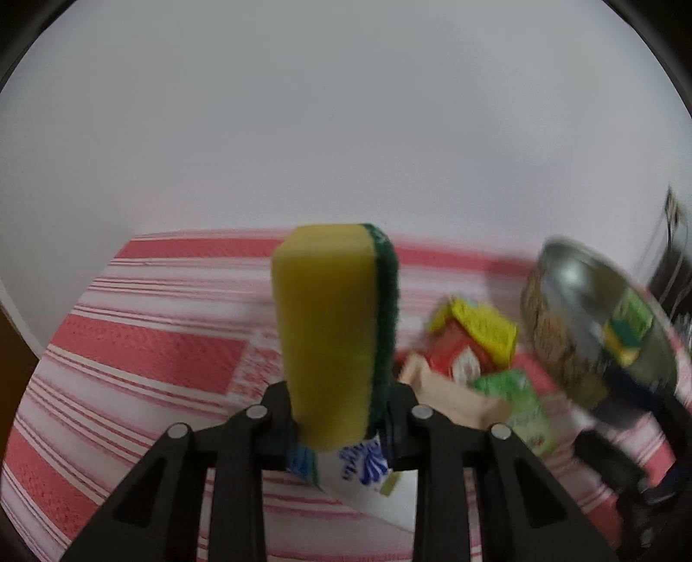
Q1. Which has the larger depth value, the spot at column 427, row 169 or the spot at column 328, row 314?
A1. The spot at column 427, row 169.

Q2. From the viewpoint of this shot, is the spot at column 235, row 303 under 32 cm away?
A2. Yes.

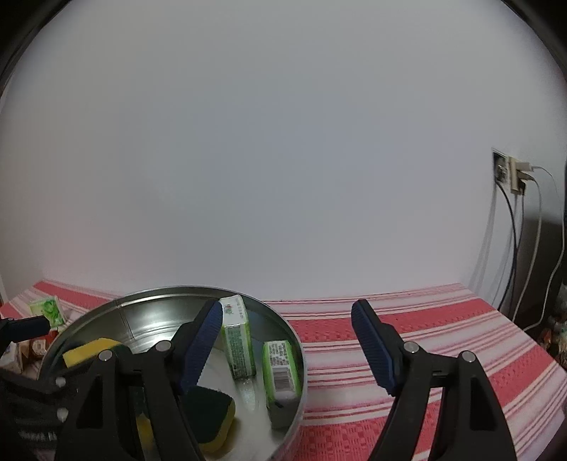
Q3. From the viewpoint of this shot, is the spot at column 209, row 250 under 70 cm away?
A3. Yes.

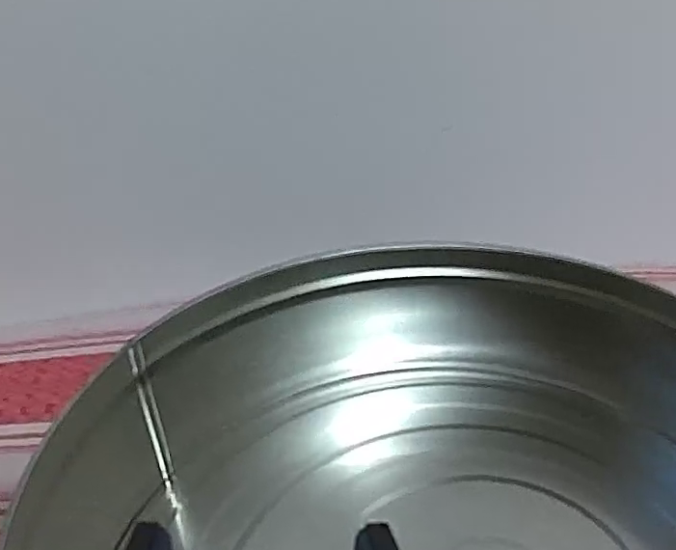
Q4. From the viewpoint of this shot, is the spot at column 272, row 322 under 10 cm away?
A4. No.

